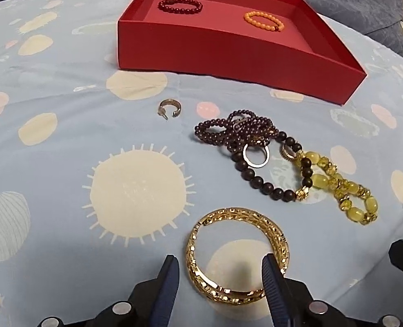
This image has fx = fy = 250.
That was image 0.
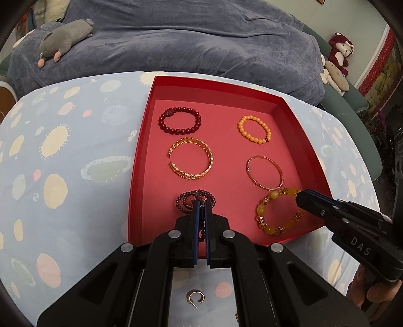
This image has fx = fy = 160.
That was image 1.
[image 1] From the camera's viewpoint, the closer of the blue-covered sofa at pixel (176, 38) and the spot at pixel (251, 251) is the spot at pixel (251, 251).
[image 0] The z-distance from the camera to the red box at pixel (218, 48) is 0.200 meters.
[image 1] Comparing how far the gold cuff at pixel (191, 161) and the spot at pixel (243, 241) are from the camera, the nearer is the spot at pixel (243, 241).
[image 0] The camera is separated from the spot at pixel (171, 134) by 0.181 meters.
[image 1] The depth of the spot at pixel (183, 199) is 0.167 meters.
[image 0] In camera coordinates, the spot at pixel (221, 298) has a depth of 0.122 meters.
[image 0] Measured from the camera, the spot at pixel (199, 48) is 0.200 meters away.
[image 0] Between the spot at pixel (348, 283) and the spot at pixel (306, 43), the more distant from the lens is the spot at pixel (306, 43).
